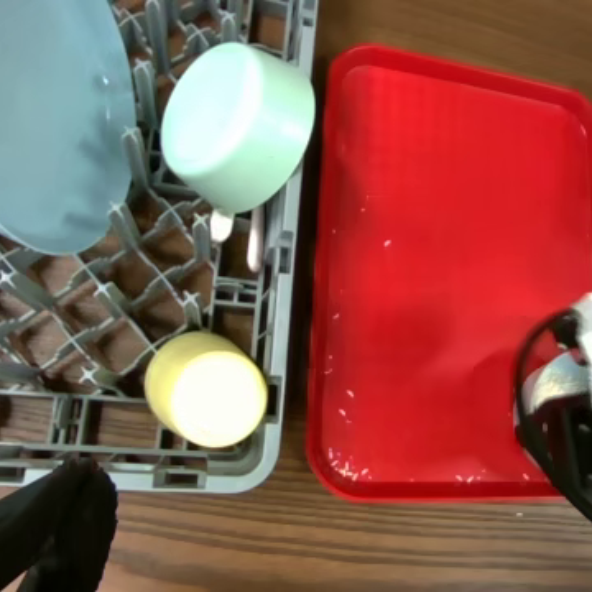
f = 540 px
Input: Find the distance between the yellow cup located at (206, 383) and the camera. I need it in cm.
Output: 30.9 centimeters
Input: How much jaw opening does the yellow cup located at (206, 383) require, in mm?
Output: 58 millimeters
